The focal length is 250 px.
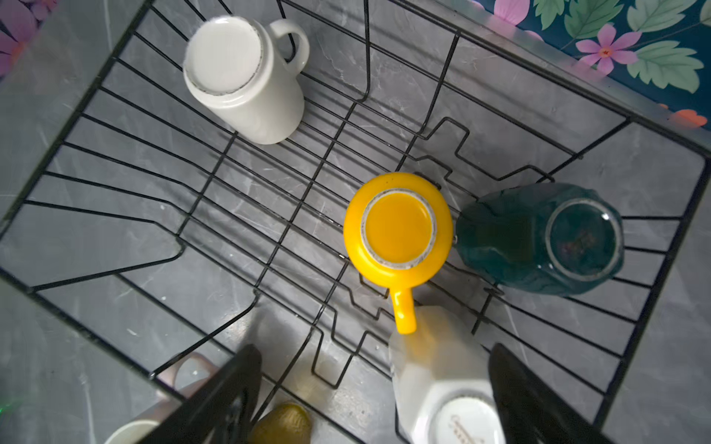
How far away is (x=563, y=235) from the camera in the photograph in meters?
0.150

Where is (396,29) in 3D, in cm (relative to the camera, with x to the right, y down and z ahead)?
(3.7, -22.4, 32.0)

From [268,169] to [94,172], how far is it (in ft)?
0.759

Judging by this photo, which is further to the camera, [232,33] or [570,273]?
[232,33]

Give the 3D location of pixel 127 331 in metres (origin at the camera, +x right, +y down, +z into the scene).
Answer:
(-0.289, 0.130, 0.300)

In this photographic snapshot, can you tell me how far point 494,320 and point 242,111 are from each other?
0.323 metres

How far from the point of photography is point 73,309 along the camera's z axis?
1.005 ft

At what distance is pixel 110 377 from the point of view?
296 mm

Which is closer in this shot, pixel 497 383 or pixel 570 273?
pixel 497 383

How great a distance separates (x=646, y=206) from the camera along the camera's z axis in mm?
283

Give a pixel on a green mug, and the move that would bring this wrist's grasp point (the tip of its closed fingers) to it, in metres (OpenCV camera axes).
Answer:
(539,237), offset (0.104, -0.038, 0.057)

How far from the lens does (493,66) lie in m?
0.311

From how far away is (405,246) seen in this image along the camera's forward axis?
0.552 feet

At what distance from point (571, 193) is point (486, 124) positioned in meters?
0.175

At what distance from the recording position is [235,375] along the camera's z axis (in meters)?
0.088

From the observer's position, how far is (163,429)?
64 millimetres

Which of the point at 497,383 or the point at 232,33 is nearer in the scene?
the point at 497,383

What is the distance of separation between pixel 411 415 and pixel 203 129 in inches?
14.01
